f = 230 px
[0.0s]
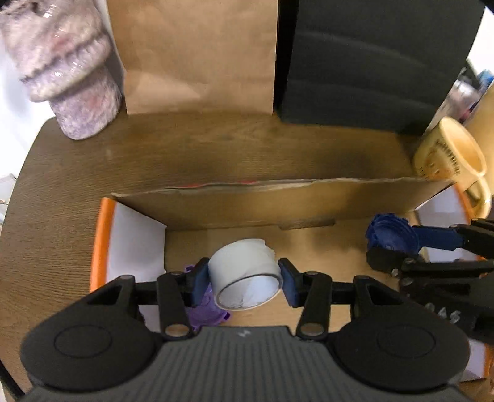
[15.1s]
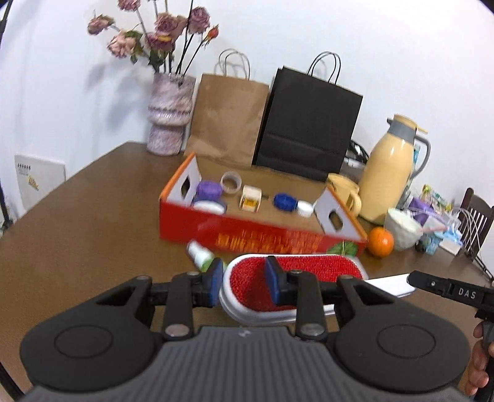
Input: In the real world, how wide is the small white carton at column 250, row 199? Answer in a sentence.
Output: It measures about 4.1 centimeters.
